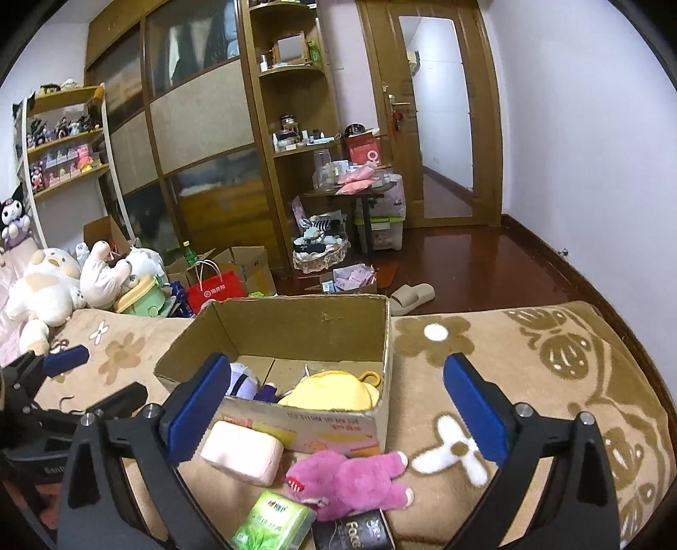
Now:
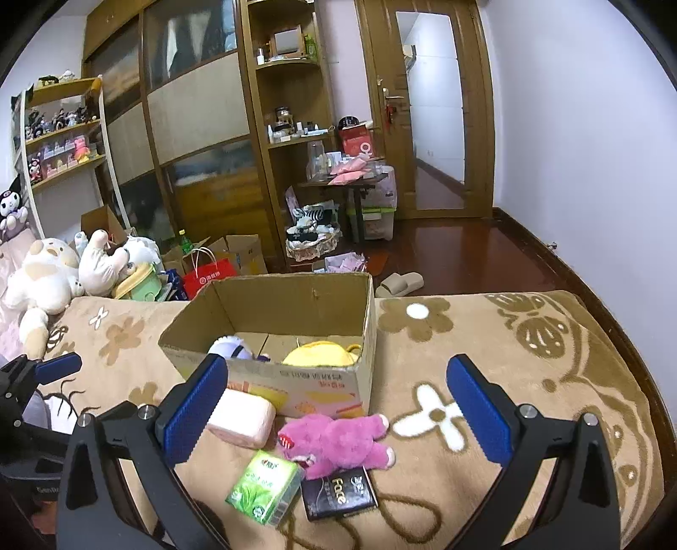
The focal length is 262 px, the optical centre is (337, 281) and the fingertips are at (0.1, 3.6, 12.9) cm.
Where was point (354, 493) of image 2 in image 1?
[369, 536]
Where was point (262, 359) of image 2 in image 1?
[267, 390]
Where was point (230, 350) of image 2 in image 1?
[232, 380]
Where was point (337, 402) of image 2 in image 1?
[351, 442]
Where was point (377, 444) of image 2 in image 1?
[395, 484]
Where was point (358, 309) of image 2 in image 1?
[374, 337]
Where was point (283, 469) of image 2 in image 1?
[292, 512]
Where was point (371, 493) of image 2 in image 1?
[388, 535]
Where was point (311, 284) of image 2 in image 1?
[321, 307]
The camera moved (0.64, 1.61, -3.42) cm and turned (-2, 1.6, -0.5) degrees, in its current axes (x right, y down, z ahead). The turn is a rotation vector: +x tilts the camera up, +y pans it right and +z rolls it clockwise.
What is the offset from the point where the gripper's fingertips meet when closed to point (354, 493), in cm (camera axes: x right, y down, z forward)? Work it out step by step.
Match in image 1: (369, 536)
Lens distortion: too large to triangulate
Depth by eye ≈ 17.7 cm
Right of the camera ≈ 1.5 cm
Down from the camera ≈ 19.1 cm
From the fingertips = (right, down, depth) - fingertips = (1.5, 19.1, 17.7) - (0.1, 3.6, 12.9) = (1.4, 15.5, 4.8) cm
Between the fingers? no
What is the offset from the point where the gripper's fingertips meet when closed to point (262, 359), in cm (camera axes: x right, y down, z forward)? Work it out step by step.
Match in image 1: (267, 390)
Lens distortion: too large to triangulate
Depth by eye ≈ 31.8 cm
Right of the camera ≈ -9.7 cm
Down from the camera ≈ 10.1 cm
From the fingertips = (right, down, depth) - fingertips = (-9.7, 10.1, 31.8) - (0.1, 3.6, 12.9) = (-9.8, 6.5, 18.9) cm
Between the fingers? no
